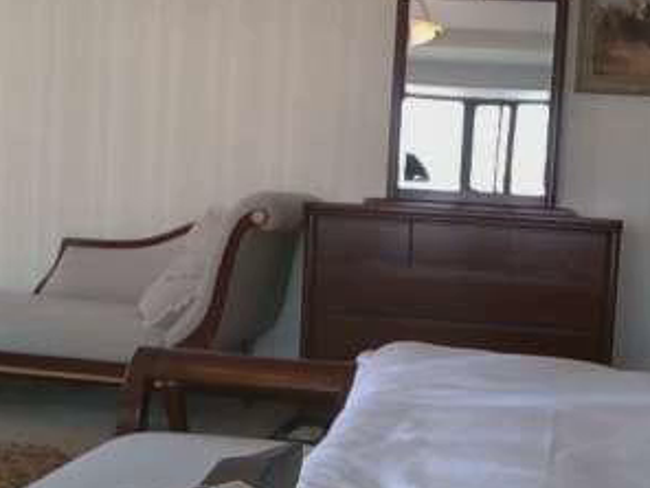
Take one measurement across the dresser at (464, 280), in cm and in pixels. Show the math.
Physical size ≈ 113.3 cm
Endpoints: (304, 278), (616, 283)
Apparent size = sqrt((616 - 304)^2 + (283 - 278)^2) = 312 px
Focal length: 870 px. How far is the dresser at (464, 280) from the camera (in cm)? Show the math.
Distance = focal length * physical size / apparent size = 870 * 113.3 / 312 = 315.9 cm
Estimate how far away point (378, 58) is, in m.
3.594
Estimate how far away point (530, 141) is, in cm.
351.8
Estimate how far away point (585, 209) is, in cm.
355.6
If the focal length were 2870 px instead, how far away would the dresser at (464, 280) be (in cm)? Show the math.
Distance = focal length * physical size / apparent size = 2870 * 113.3 / 312 = 1042.2 cm
